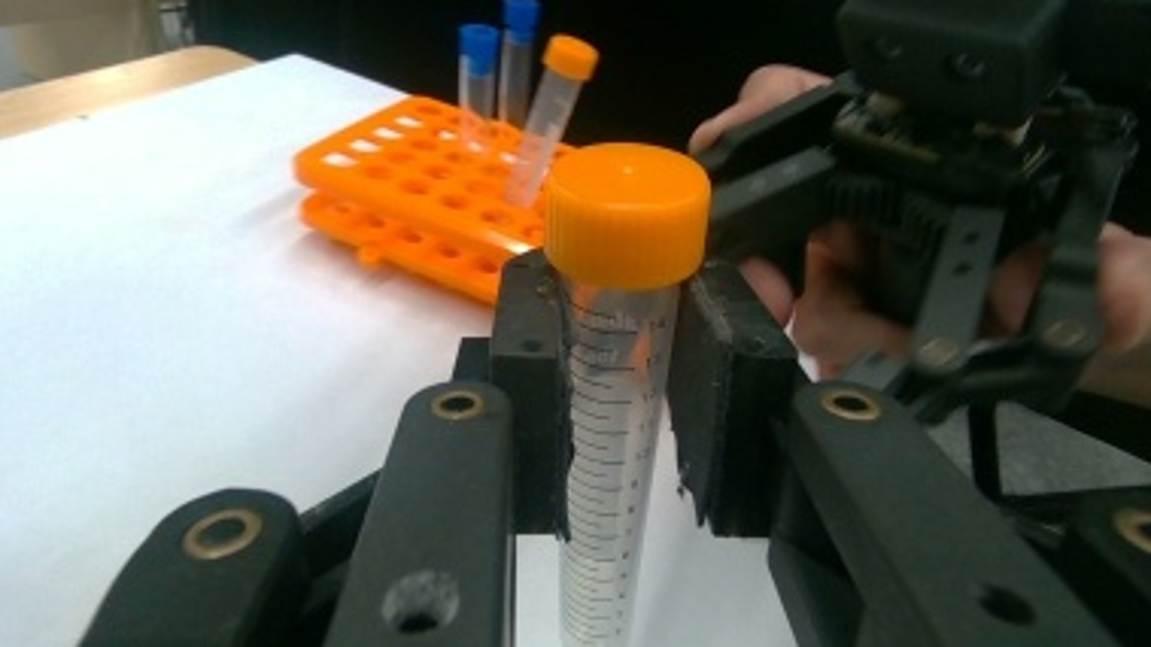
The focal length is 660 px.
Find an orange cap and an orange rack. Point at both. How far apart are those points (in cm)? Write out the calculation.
Orange cap: at (627, 214), depth ≈ 8.3 cm
Orange rack: at (420, 189), depth ≈ 33.1 cm
Gap across the image ≈ 8.3 cm
Depth gap = 33.1 - 8.3 = 24.8 cm
Distance = sqrt(gap across the image^2 + depth gap^2) = sqrt(8.3^2 + 24.8^2) = 26.2 cm
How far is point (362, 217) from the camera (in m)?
0.346
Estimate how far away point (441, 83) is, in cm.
124.1
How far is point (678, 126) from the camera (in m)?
1.009
